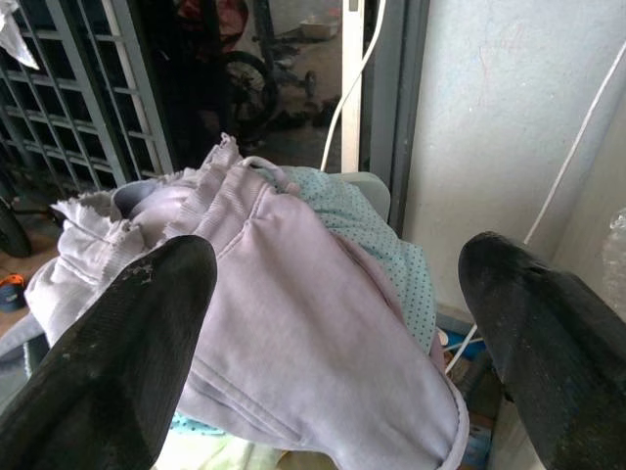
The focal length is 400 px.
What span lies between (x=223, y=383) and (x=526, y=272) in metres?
0.172

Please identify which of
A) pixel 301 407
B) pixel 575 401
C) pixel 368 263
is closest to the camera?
pixel 575 401

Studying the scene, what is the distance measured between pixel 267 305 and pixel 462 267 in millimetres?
135

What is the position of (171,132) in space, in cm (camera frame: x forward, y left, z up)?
(117.6, 44.2, 30.7)

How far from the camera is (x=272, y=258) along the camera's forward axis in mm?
240

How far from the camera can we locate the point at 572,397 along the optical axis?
64 mm

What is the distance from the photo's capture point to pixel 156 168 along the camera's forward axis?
1153 mm

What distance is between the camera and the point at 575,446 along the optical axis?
0.064 metres

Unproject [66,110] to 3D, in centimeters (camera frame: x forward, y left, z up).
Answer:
(115.0, 74.7, 36.8)

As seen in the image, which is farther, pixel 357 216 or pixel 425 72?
pixel 425 72

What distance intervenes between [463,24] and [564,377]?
74.1 cm

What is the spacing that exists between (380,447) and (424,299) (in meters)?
0.130

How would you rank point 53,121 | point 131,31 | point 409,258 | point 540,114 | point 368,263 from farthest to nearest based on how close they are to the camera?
point 53,121 > point 131,31 > point 540,114 > point 409,258 > point 368,263

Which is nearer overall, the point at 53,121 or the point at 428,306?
the point at 428,306

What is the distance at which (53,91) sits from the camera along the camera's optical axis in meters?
1.150

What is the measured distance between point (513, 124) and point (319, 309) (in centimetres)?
65.8

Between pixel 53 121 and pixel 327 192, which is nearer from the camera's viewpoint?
pixel 327 192

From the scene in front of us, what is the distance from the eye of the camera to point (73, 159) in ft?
4.145

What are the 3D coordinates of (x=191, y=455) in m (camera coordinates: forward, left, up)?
(0.234, 0.076, -0.133)

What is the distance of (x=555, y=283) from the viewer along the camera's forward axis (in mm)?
72

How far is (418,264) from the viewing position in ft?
1.111

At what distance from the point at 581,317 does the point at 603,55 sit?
0.742 metres

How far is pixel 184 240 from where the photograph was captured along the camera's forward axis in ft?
0.316
